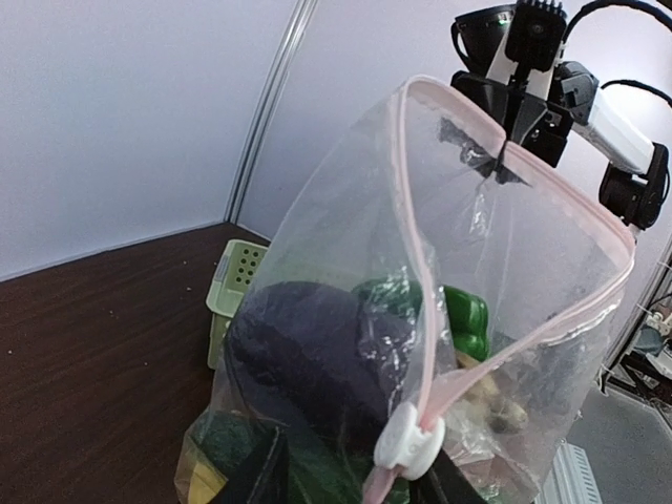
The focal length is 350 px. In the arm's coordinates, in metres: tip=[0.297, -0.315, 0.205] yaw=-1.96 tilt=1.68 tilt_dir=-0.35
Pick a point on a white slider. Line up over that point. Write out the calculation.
White slider: at (410, 441)
Going straight down, the gripper lands: below the image
Offset right in the image ≈ 0.006 m
Offset up in the image ≈ -0.019 m (measured in the arm's xy plane; from this camera angle, the point appears above the landing spot)
Image right, in the arm's axes = (cos(yaw), sin(yaw)) = (cos(-1.96), sin(-1.96)) = (-0.379, -0.925)
Image up, in the arm's axes = (-sin(yaw), cos(yaw)) = (0.925, -0.379)
Move = offset right × image right + offset up × image up = 0.006 × (-0.379, -0.925) + (-0.019) × (0.925, -0.379) = (-0.020, 0.002) m
Target = tip + move = (0.297, -0.315) + (-0.020, 0.002) = (0.277, -0.313) m
Distance to move = √((-0.020)² + 0.002²) = 0.02010 m
Already lined up (within 0.02 m)? 0.02010 ≥ 0.02, so no
